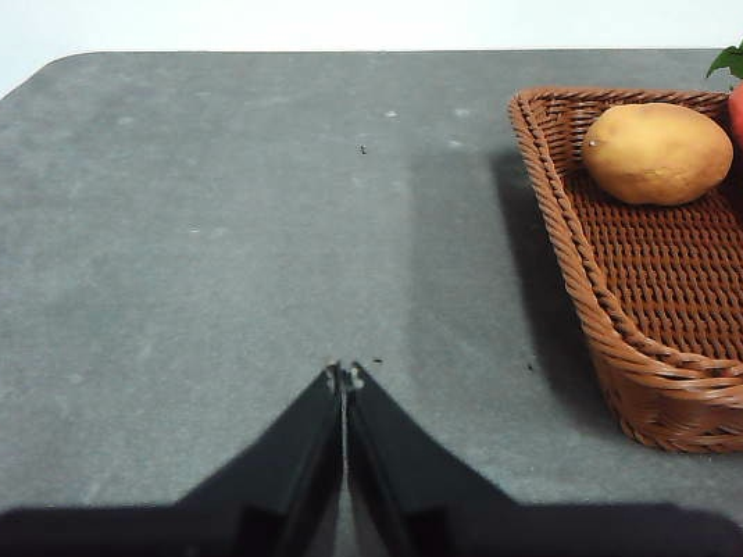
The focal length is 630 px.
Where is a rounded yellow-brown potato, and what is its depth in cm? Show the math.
Pixel: (649, 152)
Endpoints: (582, 154), (732, 154)
Span in pixels = 732 − 582 = 150 px
Actual span ≈ 8.6 cm
Depth = focal length × actual span ÷ span in pixels = 630 × 8.6 ÷ 150 = 36.1 cm
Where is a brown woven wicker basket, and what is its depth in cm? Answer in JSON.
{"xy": [671, 286], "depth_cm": 33.0}
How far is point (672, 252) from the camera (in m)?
0.356
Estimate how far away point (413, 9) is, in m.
0.703
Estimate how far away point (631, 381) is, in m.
0.217
